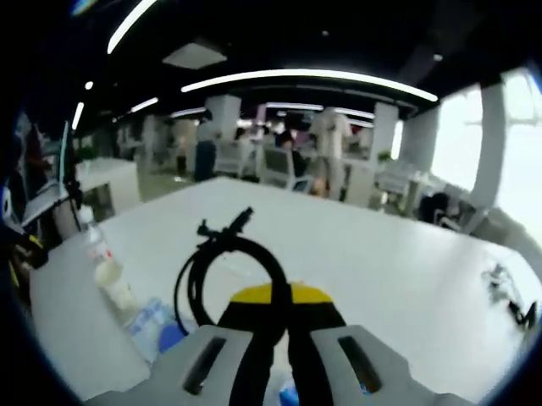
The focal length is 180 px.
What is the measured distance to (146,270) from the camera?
0.306m

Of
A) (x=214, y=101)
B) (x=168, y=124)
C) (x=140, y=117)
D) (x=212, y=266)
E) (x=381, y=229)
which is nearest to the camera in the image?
(x=212, y=266)

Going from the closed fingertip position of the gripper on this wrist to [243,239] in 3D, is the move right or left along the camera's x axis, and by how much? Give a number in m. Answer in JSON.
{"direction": "left", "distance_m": 0.041}

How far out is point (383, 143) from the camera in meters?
4.465

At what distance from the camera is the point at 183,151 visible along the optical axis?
4290 mm

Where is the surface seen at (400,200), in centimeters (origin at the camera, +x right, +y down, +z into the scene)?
(203.2, -7.5, 254.1)

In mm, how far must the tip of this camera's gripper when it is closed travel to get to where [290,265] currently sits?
290

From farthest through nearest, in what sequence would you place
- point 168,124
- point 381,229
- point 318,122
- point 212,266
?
point 168,124, point 318,122, point 381,229, point 212,266

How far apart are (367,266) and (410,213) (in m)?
2.645

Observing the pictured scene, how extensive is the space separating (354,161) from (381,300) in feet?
8.927

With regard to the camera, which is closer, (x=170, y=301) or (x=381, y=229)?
(x=170, y=301)

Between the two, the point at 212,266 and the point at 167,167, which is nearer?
the point at 212,266

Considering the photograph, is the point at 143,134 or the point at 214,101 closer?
the point at 143,134

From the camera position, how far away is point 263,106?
3001mm

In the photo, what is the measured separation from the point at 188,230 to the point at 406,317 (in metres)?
0.607

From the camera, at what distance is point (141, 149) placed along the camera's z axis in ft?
11.905

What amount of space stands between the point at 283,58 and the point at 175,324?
13.443 ft

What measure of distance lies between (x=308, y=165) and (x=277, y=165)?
706 mm

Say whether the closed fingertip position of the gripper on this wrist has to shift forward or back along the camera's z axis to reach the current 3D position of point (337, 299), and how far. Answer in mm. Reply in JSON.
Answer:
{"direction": "forward", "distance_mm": 183}

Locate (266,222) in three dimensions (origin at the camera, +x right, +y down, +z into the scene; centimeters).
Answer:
(-4.6, 5.5, 59.4)

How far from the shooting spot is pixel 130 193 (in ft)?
5.016

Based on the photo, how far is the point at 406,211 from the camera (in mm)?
2519

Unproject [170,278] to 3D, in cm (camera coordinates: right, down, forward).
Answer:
(-23.0, 15.5, 30.5)

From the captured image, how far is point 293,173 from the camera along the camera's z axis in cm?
194.2

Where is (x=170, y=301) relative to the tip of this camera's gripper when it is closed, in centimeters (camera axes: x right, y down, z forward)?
(-21.6, 12.4, 12.7)

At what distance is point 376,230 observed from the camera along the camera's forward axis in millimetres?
598

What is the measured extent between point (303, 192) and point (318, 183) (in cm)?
37.6
